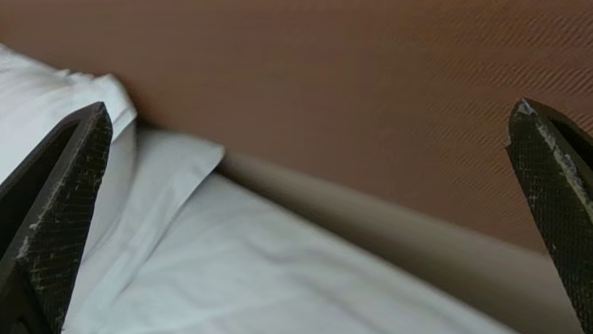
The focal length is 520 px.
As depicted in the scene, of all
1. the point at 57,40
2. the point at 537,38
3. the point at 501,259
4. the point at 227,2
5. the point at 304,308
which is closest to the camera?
the point at 537,38

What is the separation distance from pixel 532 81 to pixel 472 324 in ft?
1.300

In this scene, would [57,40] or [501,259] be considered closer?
[501,259]

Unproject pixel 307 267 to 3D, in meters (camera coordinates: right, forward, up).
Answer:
(0.013, 0.738, -0.139)

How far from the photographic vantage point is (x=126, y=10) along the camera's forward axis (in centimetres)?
57.8

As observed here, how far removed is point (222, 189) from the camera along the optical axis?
948mm

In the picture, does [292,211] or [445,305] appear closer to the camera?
[445,305]

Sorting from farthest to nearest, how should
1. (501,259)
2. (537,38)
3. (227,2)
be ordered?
(501,259), (227,2), (537,38)

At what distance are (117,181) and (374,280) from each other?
1.396ft

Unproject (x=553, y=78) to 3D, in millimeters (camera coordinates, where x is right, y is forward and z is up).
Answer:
(124, 256, 43)

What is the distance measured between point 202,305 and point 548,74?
623 millimetres

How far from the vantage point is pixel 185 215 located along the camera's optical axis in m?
0.921

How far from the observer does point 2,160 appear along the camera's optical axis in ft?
2.563

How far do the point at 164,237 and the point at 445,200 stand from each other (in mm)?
602

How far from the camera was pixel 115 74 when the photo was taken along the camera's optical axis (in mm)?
781

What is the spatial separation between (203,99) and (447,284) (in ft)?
1.257

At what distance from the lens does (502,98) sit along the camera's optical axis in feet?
0.955

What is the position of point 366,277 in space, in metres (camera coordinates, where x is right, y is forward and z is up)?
(0.089, 0.690, -0.142)

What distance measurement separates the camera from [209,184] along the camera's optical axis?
970 millimetres

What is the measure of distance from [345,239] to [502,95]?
54.1cm

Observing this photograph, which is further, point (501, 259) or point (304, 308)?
point (304, 308)

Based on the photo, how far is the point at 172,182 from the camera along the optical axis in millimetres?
906

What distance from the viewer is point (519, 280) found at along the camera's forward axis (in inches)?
22.22
